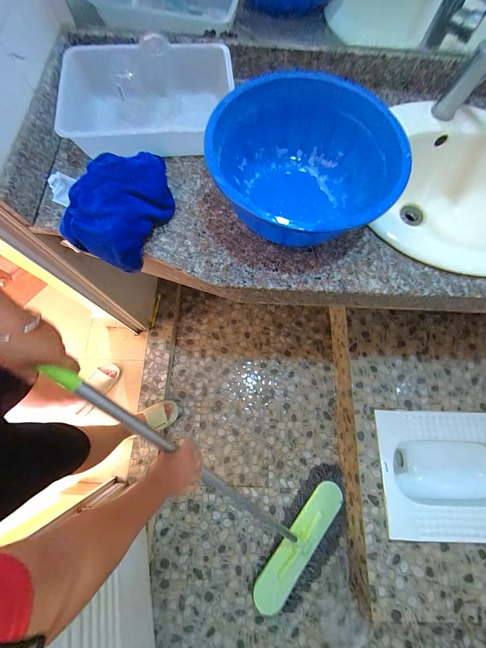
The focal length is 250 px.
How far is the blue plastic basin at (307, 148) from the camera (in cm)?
43.5
